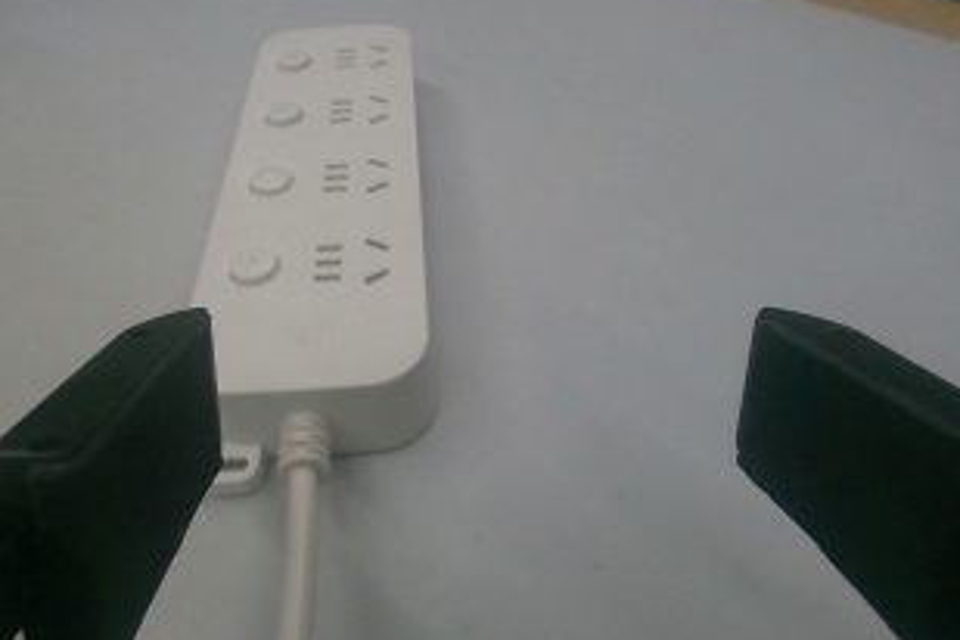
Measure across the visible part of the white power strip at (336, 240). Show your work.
True span ≈ 6.5 cm
Endpoints: (206, 249), (420, 235)
Span in the image = √((420 - 206)² + (249 - 235)²) = 214 px
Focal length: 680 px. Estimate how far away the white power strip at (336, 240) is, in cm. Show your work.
Distance from the camera = focal length · true span / span in the image = 680 · 6.5 / 214 = 20.7 cm
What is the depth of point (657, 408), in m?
0.199
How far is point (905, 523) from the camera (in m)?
0.070
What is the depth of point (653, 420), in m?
0.196
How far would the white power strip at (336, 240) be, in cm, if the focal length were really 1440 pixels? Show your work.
Distance from the camera = focal length · true span / span in the image = 1440 · 6.5 / 214 = 43.7 cm
